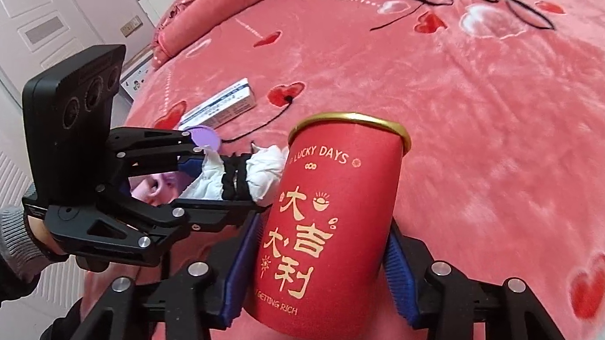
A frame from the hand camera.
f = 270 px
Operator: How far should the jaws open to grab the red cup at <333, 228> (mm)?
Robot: I'd put it at 45 mm.
